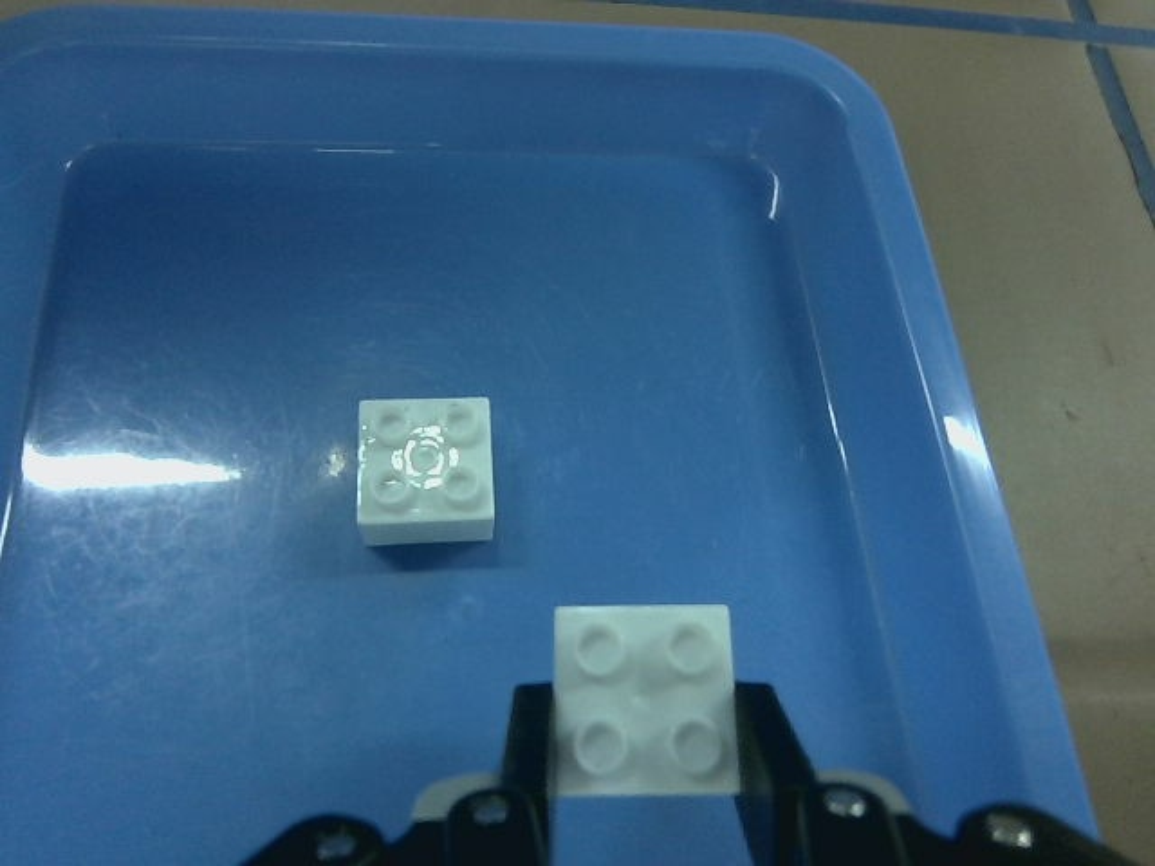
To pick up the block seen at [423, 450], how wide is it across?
around 1.2 in
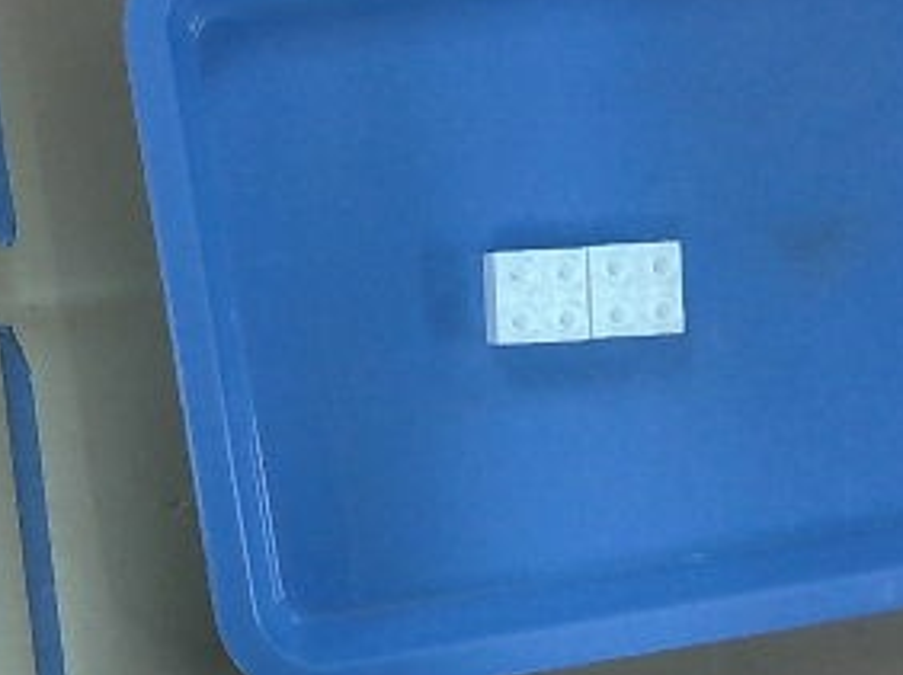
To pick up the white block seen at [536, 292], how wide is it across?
around 1.4 in
